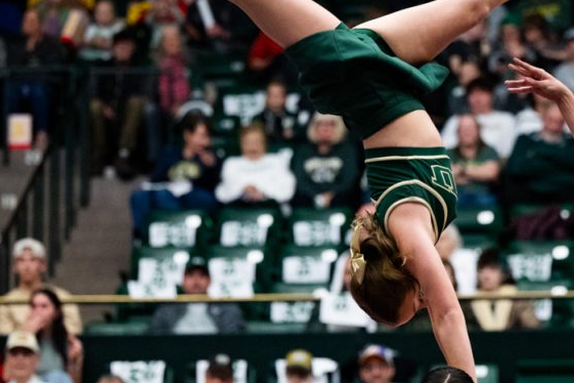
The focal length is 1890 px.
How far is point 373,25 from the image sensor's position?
6613 mm

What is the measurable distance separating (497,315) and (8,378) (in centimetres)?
296

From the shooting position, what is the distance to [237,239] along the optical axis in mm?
13141

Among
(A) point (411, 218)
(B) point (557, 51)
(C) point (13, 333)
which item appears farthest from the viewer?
(B) point (557, 51)

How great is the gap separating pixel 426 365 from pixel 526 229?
166 centimetres

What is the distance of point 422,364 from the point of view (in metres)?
11.5

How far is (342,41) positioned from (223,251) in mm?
6640

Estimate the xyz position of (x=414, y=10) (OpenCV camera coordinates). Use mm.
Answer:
(450, -636, 6657)

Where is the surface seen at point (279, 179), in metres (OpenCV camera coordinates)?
(-0.05, -0.08, 13.36)

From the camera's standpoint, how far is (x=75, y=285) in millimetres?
13977

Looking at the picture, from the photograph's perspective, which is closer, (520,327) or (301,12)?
(301,12)

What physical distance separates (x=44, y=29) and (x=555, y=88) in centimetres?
968

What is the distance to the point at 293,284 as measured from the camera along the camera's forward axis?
12646mm

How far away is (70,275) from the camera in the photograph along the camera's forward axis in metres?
14.1

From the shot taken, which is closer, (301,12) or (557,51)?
(301,12)

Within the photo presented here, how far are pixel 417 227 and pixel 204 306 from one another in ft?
19.3

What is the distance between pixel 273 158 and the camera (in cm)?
1343

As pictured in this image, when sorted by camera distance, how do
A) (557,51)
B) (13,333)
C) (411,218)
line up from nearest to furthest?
(411,218)
(13,333)
(557,51)

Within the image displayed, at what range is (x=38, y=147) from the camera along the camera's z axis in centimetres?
1485

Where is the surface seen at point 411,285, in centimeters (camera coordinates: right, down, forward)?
(38, 29, 579)

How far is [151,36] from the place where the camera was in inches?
602

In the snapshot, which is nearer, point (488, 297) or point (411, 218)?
point (411, 218)

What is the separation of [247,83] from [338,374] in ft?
12.7
